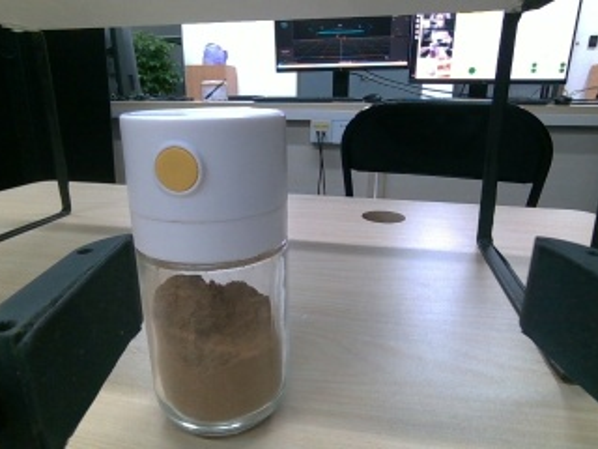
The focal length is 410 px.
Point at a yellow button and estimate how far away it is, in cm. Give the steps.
Pixel: (176, 165)
Edge pixels: (161, 152), (194, 186)
Size in the image = √((194 − 161)² + (186 − 152)²) = 47 px
Actual size ≈ 1.4 cm
Depth = focal length × actual size / size in the image = 410 × 1.4 / 47 = 12.2 cm
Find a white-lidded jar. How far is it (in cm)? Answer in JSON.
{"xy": [204, 154], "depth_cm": 12.6}
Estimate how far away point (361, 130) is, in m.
0.92
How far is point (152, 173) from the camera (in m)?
0.13
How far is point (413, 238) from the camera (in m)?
0.40
